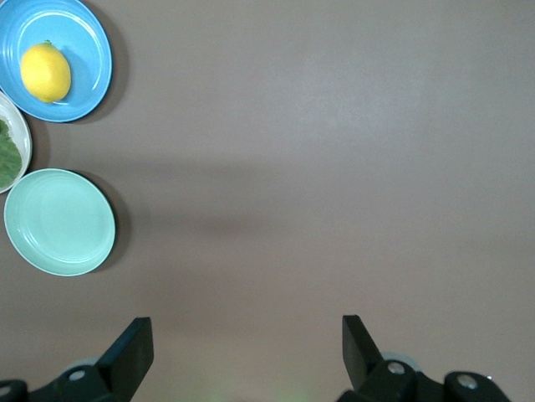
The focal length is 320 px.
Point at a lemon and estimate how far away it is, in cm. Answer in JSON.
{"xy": [45, 70], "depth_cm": 47.5}
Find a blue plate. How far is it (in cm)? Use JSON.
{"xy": [65, 23], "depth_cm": 51.2}
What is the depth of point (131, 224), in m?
0.588
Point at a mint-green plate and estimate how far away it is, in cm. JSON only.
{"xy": [58, 217], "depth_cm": 58.0}
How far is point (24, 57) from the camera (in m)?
0.475
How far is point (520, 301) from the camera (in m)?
0.592
